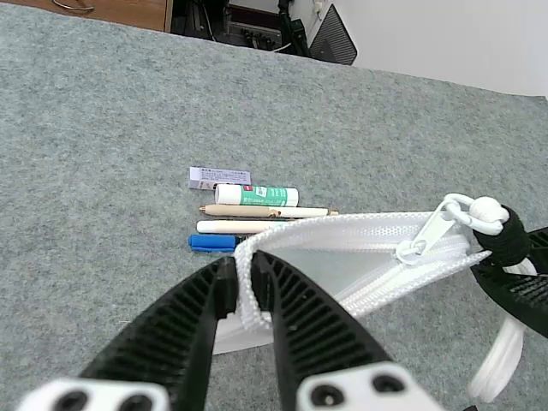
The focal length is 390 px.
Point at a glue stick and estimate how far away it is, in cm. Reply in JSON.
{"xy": [255, 194], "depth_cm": 34.7}
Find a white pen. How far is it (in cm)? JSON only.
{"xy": [239, 226], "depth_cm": 32.6}
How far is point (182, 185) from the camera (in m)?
0.337
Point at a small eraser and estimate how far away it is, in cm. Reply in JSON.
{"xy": [209, 176], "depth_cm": 34.5}
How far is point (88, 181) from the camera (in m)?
0.314
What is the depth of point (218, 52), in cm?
41.5
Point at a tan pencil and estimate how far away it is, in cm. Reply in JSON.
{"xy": [265, 211], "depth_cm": 34.5}
